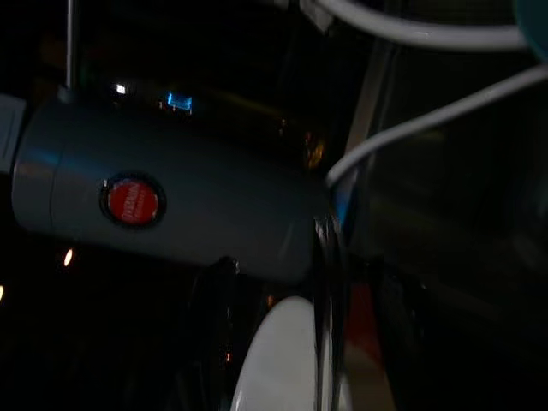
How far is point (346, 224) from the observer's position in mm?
342

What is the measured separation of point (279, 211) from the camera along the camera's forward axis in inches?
12.00

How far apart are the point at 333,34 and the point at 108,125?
0.291 m

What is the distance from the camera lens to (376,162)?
33.4cm

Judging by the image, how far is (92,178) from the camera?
0.260 meters

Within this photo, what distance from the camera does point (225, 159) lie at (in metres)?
0.297

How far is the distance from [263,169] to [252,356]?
152 mm

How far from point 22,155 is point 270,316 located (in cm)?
20.7

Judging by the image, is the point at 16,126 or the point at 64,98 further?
the point at 16,126

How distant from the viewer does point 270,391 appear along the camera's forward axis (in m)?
0.233

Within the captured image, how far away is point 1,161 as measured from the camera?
38.3 centimetres

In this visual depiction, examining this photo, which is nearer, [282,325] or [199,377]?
[199,377]

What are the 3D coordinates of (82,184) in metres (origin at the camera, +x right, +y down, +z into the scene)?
(-0.145, -0.014, 0.259)

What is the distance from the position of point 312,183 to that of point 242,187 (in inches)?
2.78

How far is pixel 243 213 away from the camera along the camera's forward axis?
0.294 m

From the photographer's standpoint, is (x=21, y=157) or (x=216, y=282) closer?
(x=216, y=282)

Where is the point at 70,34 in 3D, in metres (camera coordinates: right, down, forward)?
(-0.147, -0.120, 0.247)

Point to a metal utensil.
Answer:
(327, 335)
